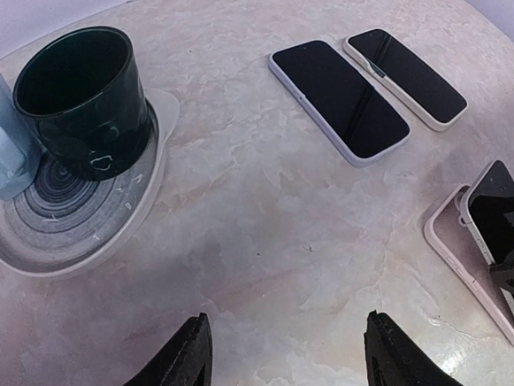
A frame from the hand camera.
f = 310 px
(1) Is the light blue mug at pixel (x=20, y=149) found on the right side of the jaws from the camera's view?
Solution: No
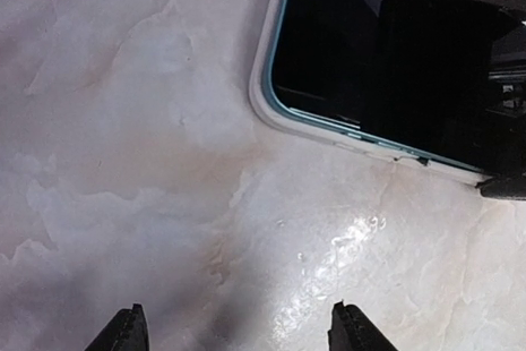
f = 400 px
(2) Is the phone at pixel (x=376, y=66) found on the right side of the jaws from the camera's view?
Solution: Yes
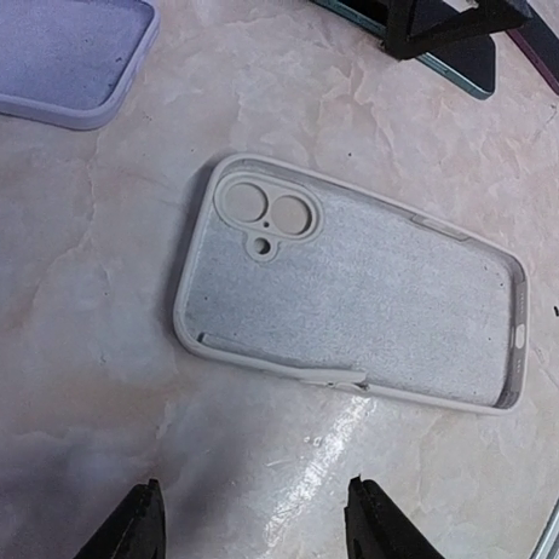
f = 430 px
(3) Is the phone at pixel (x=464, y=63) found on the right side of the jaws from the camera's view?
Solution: Yes
